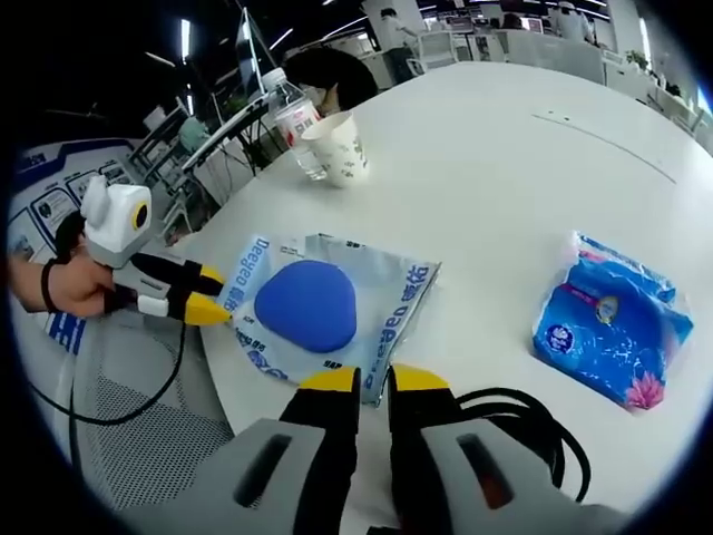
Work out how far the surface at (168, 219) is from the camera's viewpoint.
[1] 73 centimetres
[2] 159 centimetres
[2] 159 centimetres
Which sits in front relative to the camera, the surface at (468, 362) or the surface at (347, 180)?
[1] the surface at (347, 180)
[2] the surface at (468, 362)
[2] the surface at (468, 362)
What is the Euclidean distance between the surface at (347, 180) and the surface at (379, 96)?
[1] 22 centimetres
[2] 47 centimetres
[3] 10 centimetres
[2] 47 centimetres
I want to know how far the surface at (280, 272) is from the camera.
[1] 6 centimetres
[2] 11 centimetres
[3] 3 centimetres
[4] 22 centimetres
[4] 22 centimetres
